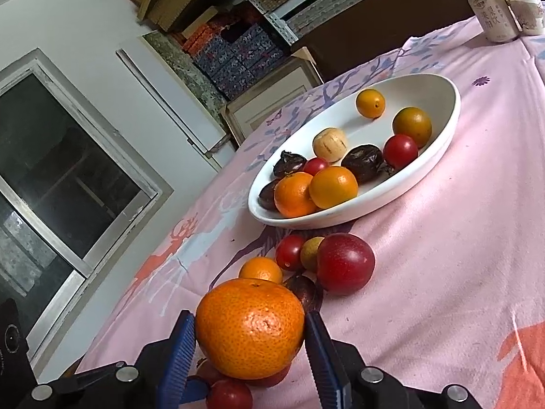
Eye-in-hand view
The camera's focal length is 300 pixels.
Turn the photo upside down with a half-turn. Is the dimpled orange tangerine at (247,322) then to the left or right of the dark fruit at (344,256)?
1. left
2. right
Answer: 2.
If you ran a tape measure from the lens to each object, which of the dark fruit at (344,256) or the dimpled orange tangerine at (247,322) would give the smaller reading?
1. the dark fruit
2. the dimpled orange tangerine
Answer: 2.
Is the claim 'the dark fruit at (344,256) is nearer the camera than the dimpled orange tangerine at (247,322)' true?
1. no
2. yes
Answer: 1.
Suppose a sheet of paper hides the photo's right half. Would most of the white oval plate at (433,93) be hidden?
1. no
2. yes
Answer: 2.
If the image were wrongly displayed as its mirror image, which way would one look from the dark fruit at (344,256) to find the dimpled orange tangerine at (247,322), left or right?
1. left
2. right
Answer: 2.
